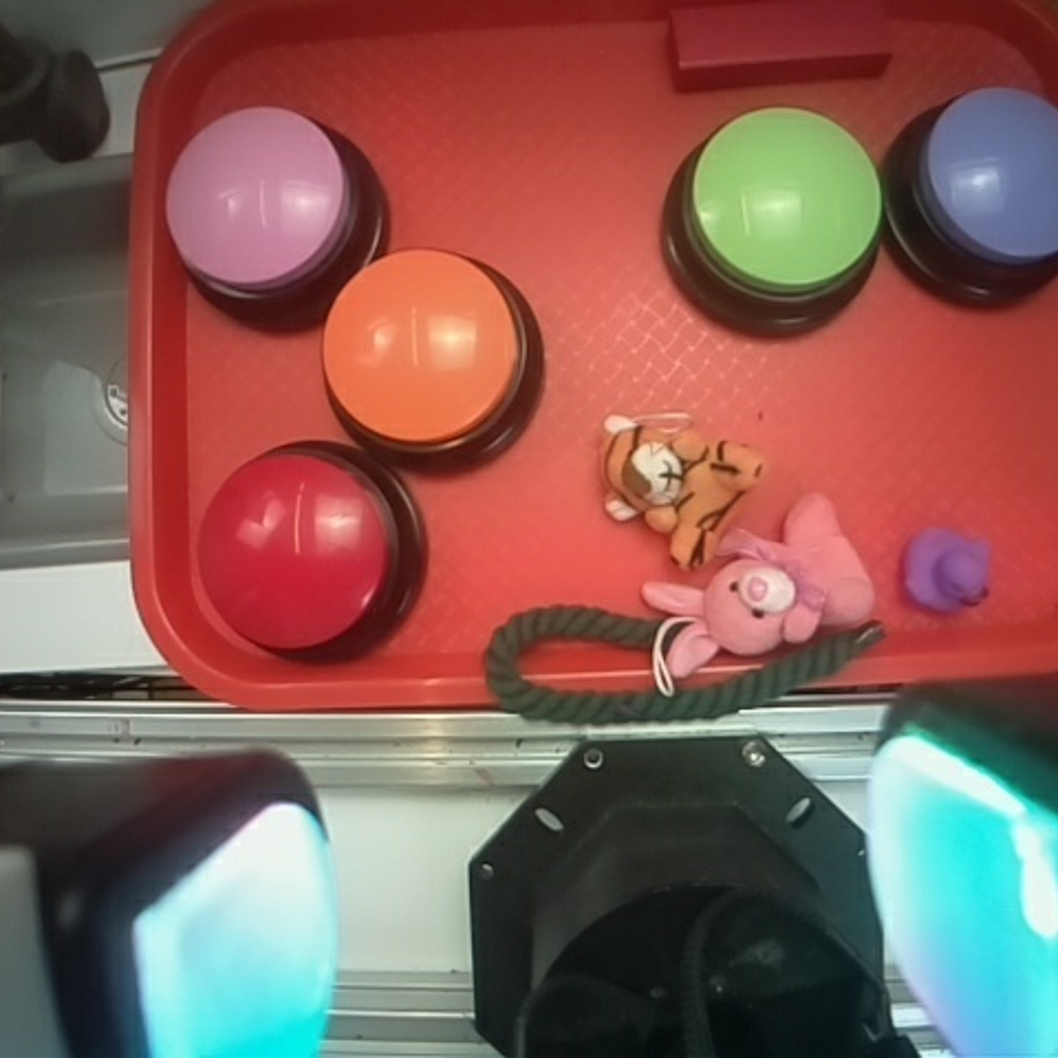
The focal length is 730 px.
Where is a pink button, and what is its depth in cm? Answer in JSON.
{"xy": [261, 203], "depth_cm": 26.0}
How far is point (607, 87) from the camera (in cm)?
29.9
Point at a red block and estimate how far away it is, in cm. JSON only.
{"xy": [783, 42], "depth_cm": 28.3}
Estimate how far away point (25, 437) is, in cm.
29.1
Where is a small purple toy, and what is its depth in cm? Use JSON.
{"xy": [951, 571], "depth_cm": 27.4}
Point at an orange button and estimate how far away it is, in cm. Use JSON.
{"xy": [426, 347], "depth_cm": 25.7}
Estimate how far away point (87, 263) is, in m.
0.295
